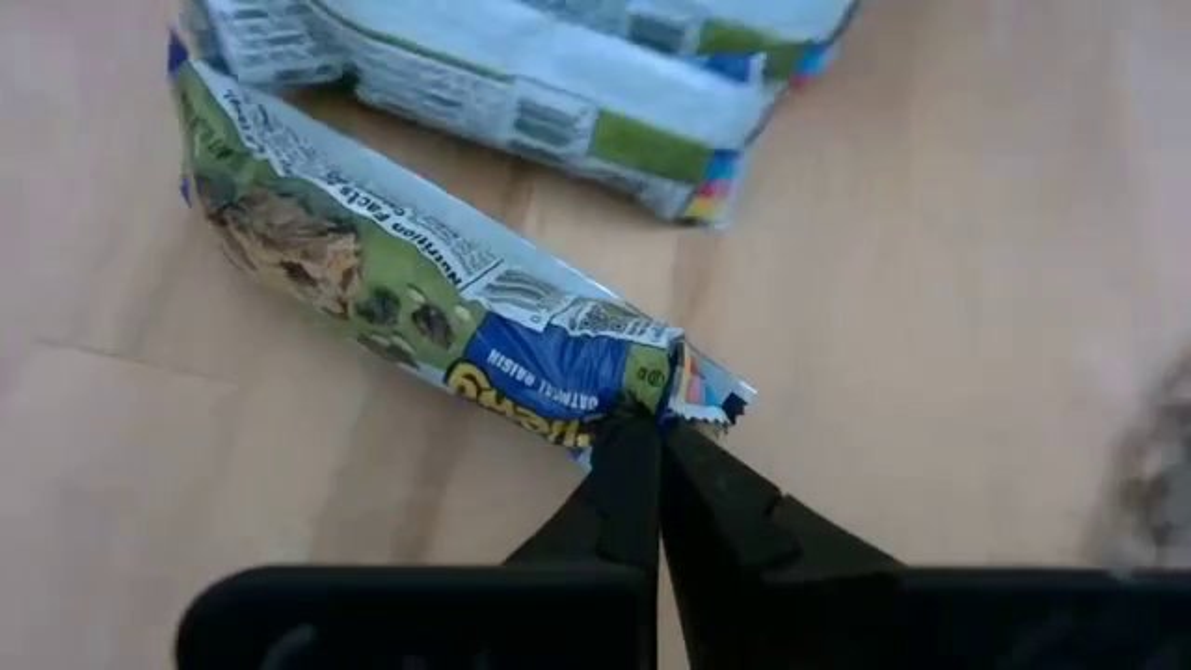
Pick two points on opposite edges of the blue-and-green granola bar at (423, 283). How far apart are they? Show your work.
True span: about 3.3 cm
Endpoints: (382, 354), (470, 204)
Span in pixels = sqrt((470 - 382)^2 + (354 - 204)^2) = 174 px
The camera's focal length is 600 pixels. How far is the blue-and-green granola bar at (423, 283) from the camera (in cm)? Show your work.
Distance from the camera = focal length * true span / span in pixels = 600 * 3.3 / 174 = 11.4 cm
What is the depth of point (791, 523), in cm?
6.6
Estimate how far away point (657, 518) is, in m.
0.069
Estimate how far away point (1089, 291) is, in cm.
15.3
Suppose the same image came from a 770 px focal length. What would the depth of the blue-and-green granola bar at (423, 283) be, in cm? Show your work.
Distance from the camera = focal length * true span / span in pixels = 770 * 3.3 / 174 = 14.6 cm
